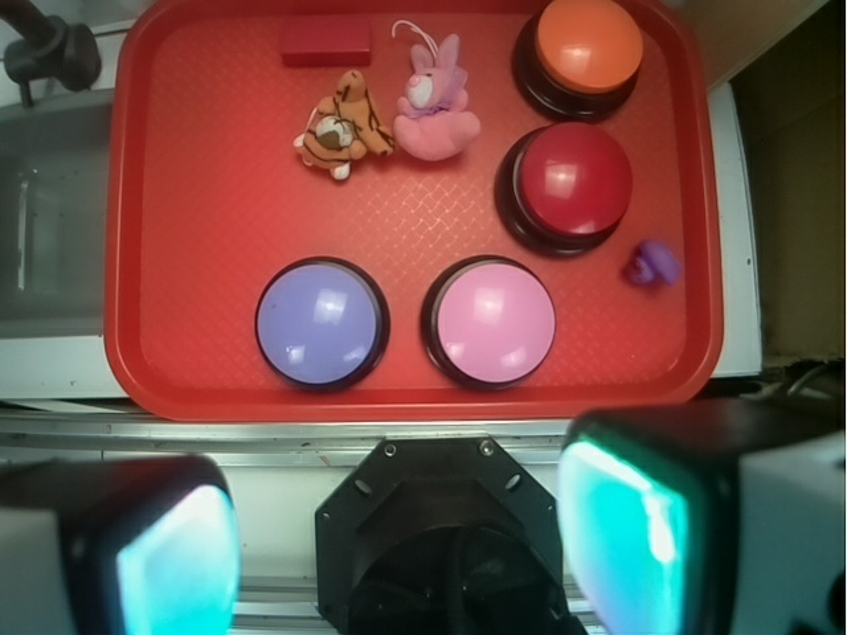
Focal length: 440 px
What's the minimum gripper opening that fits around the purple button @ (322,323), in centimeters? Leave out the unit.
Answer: 7.8
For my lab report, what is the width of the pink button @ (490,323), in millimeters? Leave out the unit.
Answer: 70
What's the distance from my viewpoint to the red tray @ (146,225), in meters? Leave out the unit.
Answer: 0.286
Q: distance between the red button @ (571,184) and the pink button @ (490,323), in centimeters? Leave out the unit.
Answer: 9.6
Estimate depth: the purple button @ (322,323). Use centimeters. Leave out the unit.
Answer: 25.1
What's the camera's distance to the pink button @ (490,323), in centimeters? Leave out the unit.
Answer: 25.6
